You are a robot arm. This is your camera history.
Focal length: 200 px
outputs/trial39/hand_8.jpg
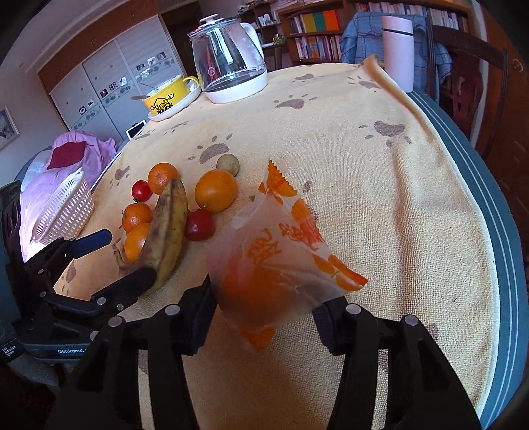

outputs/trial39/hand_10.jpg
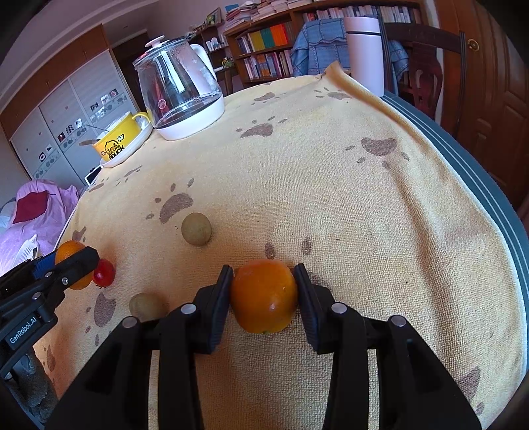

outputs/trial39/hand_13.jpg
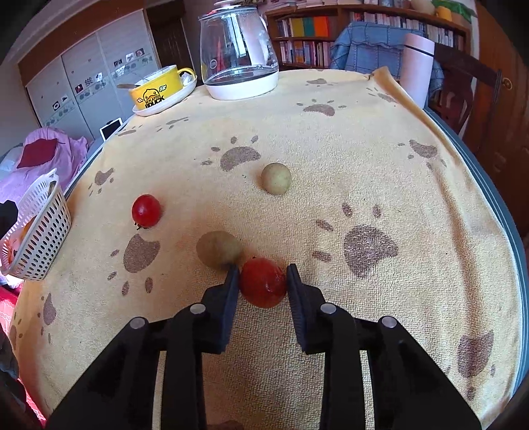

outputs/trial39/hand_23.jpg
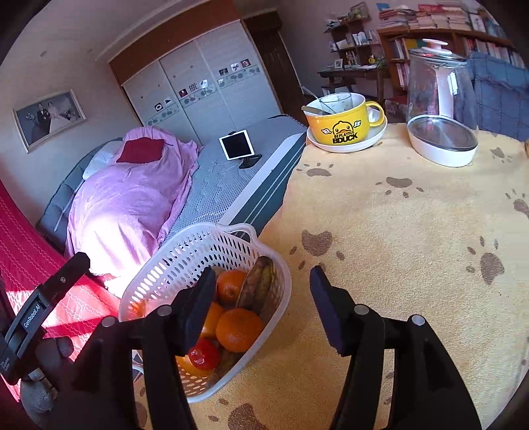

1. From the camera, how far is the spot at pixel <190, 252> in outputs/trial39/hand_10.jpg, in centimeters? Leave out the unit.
16.2
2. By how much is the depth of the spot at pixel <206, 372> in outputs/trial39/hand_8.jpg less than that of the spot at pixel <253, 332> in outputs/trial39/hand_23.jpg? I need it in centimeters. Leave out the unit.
3.8
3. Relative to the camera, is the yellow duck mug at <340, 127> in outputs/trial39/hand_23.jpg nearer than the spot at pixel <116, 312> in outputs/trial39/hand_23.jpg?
Yes.
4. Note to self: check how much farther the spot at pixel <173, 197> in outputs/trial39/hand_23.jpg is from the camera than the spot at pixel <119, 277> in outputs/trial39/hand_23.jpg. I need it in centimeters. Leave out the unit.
27.3
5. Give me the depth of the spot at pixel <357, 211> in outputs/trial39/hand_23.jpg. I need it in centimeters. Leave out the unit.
24.8
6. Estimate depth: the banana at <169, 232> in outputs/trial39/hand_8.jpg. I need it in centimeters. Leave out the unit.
14.3
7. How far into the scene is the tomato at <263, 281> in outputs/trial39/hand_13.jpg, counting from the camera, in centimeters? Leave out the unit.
10.8
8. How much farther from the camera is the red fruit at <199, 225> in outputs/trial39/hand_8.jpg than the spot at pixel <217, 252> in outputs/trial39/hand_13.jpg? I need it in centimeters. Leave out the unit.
3.7
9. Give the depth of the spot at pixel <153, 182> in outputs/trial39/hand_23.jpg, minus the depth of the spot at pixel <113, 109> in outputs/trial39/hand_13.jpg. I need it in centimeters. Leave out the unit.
-117.4
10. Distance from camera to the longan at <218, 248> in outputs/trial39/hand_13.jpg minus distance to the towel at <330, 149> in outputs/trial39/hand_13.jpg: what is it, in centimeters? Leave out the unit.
-7.7
